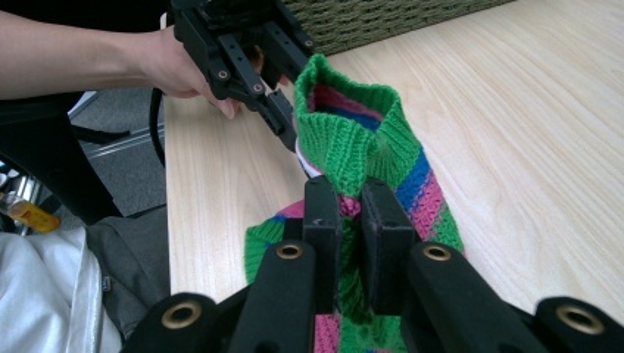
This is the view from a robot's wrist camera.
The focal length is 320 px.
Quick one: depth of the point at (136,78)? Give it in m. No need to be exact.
It's roughly 0.30 m from the lens.
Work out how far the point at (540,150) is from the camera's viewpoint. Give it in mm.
The camera is 253 mm from the point at (540,150).
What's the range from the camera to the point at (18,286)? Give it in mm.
The camera is 268 mm from the point at (18,286).
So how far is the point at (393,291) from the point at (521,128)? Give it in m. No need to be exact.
Around 0.26 m.
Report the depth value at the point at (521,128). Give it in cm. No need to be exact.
Close to 27 cm.
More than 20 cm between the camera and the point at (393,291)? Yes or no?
no
